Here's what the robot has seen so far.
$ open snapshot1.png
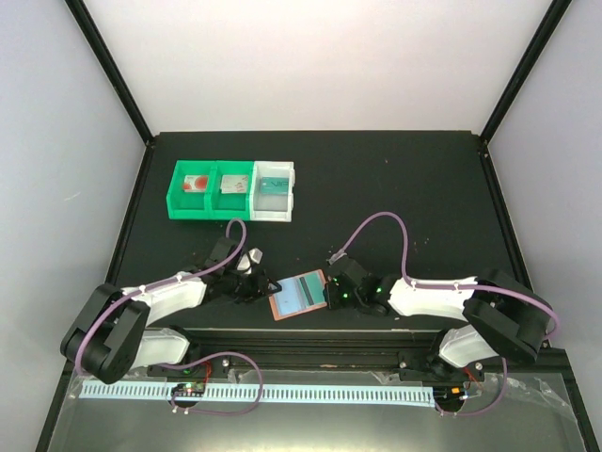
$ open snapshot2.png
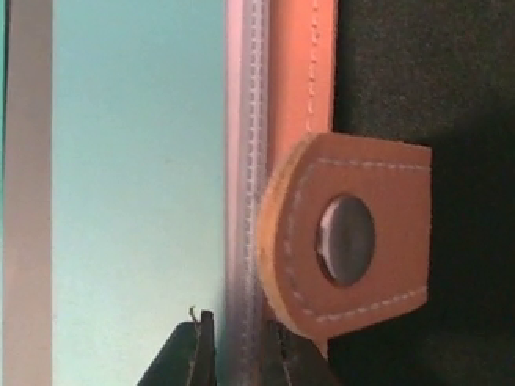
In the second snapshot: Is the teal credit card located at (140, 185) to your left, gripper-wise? yes
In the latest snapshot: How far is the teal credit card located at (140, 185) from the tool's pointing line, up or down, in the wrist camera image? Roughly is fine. up 2 cm
